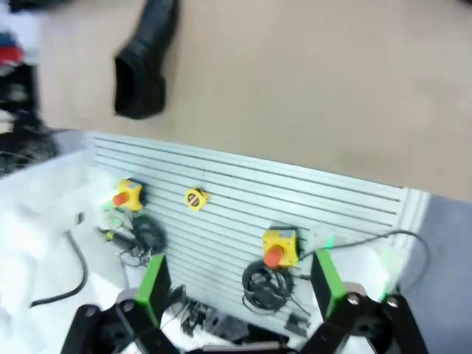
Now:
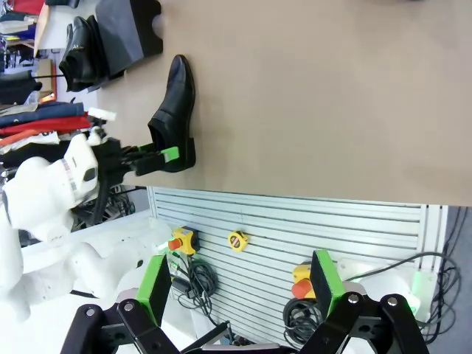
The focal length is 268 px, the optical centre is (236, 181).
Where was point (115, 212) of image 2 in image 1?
[43, 154]
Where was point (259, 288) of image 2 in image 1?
[216, 249]
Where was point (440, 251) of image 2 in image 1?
[415, 231]
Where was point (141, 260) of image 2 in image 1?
[82, 217]
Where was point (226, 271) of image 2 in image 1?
[178, 229]
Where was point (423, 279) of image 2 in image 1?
[396, 257]
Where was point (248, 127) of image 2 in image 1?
[244, 77]
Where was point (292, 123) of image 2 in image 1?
[302, 82]
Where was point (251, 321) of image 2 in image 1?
[202, 282]
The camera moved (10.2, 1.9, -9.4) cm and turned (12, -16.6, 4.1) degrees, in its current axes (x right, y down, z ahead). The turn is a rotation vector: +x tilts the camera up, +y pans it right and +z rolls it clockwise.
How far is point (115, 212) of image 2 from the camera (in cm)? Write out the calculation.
Match in image 1: (43, 154)
Lens distortion: too large to triangulate
Estimated depth: about 331.9 cm
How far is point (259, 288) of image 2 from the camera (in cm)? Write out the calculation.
Match in image 1: (216, 249)
Lens distortion: too large to triangulate
Estimated depth: about 79.1 cm
